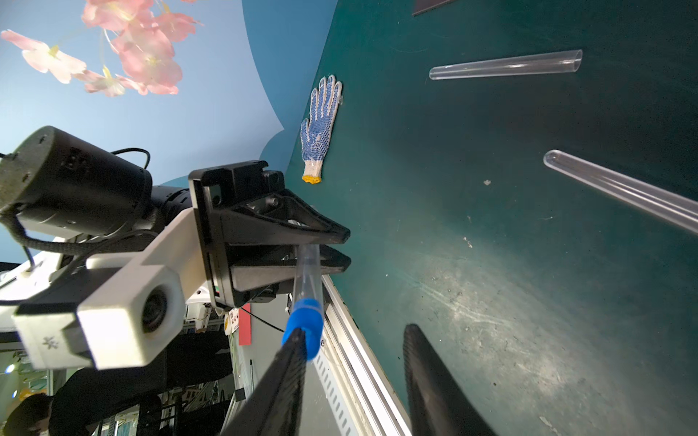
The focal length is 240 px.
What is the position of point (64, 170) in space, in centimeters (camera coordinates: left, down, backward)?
(17.0, -1.8, -14.5)

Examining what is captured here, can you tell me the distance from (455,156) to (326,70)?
15.56 inches

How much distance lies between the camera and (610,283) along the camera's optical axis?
0.566 feet

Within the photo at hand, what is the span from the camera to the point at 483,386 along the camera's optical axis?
226mm

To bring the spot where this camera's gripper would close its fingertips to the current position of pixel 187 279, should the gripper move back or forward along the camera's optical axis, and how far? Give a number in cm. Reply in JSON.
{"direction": "forward", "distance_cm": 4.8}

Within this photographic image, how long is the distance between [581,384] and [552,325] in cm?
3.7

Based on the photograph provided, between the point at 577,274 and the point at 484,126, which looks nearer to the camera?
the point at 577,274

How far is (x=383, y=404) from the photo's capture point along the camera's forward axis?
312 mm

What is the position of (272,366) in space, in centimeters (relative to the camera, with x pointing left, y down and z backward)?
(2.5, 4.9, -7.8)

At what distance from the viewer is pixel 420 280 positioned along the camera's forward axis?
0.957 ft

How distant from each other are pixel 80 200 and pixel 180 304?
4.23 inches

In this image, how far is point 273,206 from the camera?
0.18 m

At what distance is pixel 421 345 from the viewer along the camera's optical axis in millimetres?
78

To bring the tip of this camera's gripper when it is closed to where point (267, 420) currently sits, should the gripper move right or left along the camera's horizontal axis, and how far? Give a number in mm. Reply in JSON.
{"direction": "left", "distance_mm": 22}

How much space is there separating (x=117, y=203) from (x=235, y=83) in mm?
490

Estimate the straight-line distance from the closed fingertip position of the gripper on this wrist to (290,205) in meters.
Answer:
0.10

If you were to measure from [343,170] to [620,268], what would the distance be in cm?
35.8

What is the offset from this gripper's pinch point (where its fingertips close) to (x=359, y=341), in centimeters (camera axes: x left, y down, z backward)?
(-1.5, 13.9, -26.5)

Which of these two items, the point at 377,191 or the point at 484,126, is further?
the point at 377,191

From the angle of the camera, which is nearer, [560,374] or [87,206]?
[87,206]

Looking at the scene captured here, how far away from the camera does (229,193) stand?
0.563 ft

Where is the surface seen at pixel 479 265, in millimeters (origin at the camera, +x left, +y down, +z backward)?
(-129, 57, -242)

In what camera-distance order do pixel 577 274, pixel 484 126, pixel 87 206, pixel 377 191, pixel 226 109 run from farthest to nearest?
1. pixel 226 109
2. pixel 377 191
3. pixel 484 126
4. pixel 577 274
5. pixel 87 206

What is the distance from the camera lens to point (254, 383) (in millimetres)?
655

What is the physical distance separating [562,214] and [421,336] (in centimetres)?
19.2

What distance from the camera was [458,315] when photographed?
0.25m

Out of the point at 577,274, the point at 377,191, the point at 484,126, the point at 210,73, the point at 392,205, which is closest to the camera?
the point at 577,274
